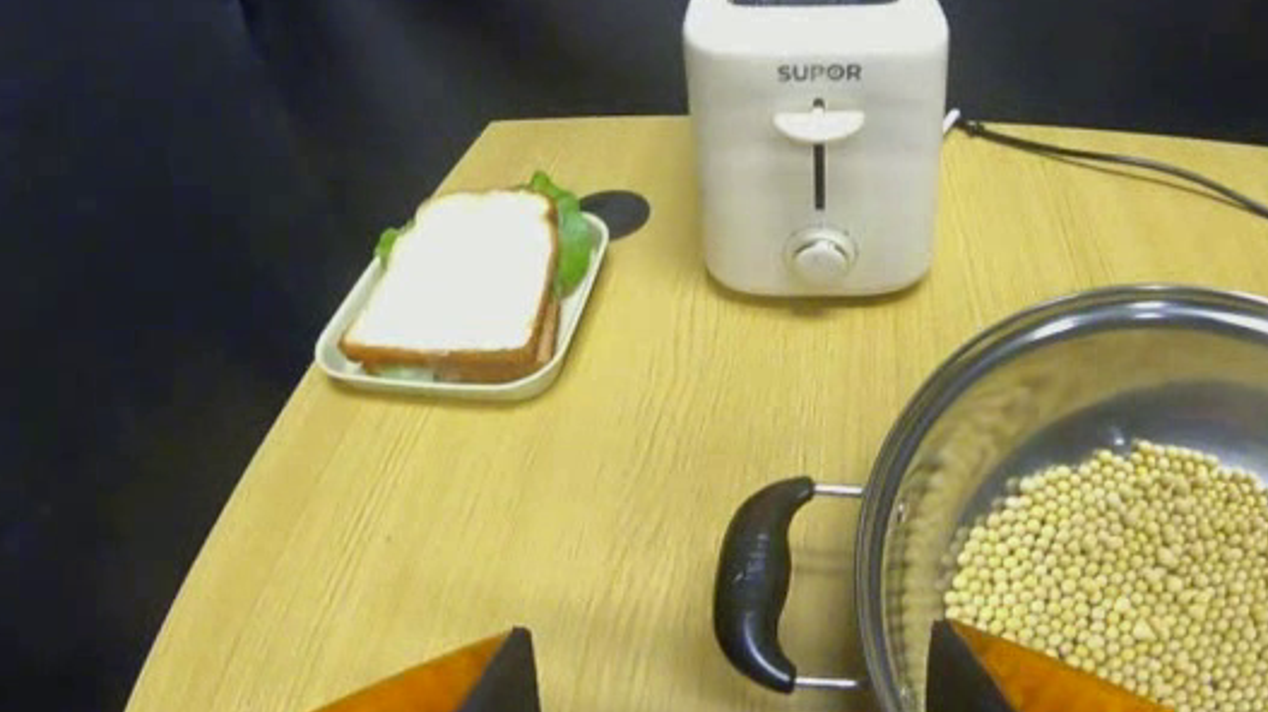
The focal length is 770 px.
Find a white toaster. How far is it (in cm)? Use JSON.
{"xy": [819, 42], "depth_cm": 30.1}
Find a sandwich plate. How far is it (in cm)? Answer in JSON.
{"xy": [350, 374], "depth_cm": 34.1}
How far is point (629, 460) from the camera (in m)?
0.322
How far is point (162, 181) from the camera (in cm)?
48.2
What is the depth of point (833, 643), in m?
0.257
